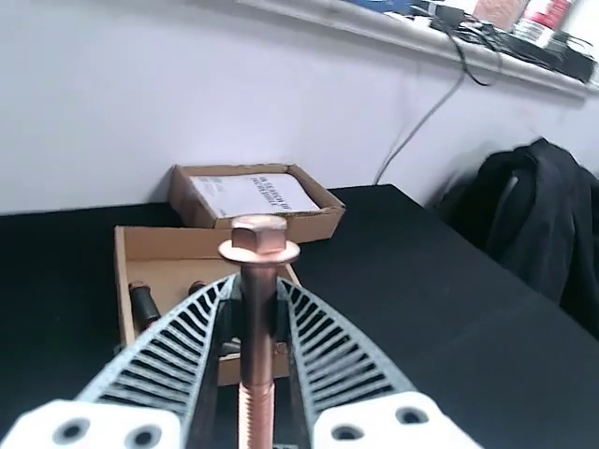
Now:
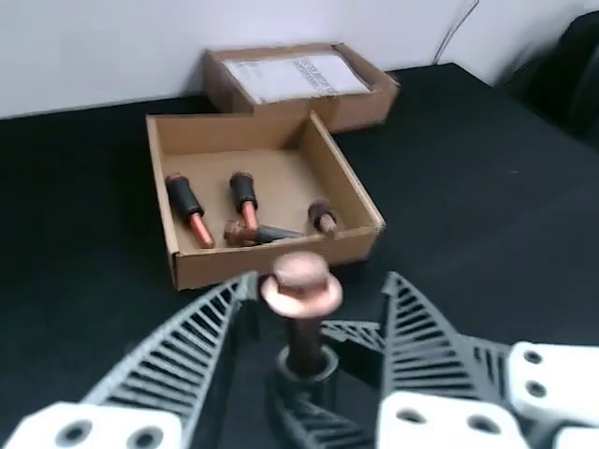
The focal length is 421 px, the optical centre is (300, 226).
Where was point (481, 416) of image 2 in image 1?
on the gripper
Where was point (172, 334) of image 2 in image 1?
on the gripper
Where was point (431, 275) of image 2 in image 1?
hidden
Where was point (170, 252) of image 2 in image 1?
hidden
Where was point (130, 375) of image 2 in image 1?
on the gripper
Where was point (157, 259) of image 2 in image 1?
hidden
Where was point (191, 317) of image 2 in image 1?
on the gripper
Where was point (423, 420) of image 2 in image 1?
on the gripper
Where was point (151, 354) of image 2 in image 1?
on the gripper
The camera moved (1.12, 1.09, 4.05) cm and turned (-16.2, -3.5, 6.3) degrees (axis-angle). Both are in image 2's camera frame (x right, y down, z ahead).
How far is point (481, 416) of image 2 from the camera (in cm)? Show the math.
In image 1: it moves with the camera, so can't triangulate
Estimated depth ≈ 7.0 cm
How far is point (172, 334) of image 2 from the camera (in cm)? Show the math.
In image 1: it moves with the camera, so can't triangulate
Estimated depth ≈ 10.5 cm
